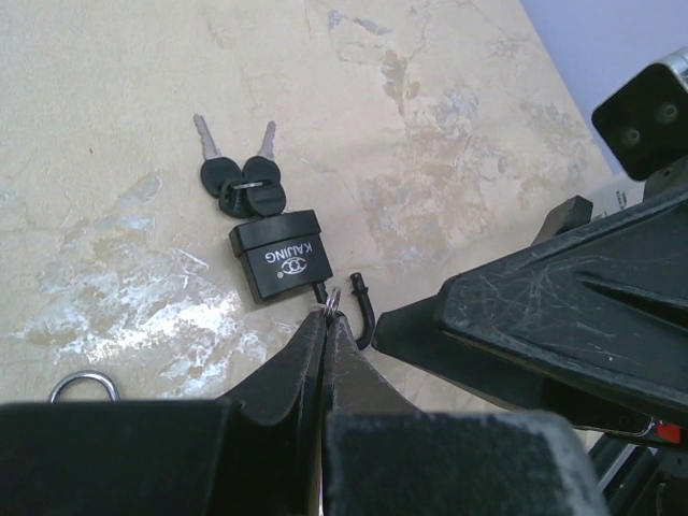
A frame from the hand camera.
Is the black padlock @ <281, 252> less wide than 0.07 m? Return a boolean. True
To get the silver key @ <211, 151> to the black padlock @ <281, 252>, which way does it have to go in the frame: down or up? Down.
Assuming the camera doesn't move, which way should the silver key @ <211, 151> be pushed sideways so it sits in the horizontal centre of the image? Right.
